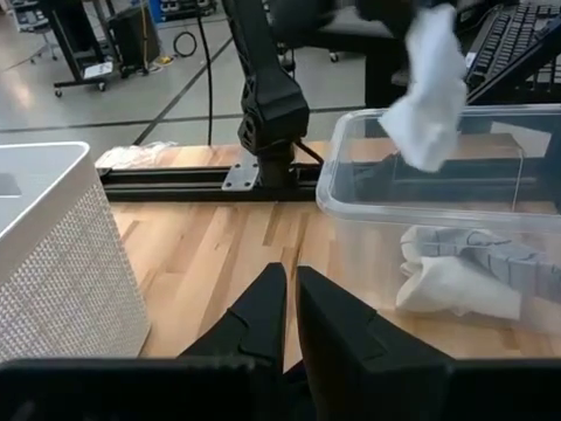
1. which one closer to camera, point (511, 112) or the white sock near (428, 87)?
the white sock near (428, 87)
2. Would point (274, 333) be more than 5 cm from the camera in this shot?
yes
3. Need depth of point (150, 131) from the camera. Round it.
285 cm
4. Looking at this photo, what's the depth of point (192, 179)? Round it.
63 cm
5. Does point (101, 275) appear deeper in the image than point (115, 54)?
no
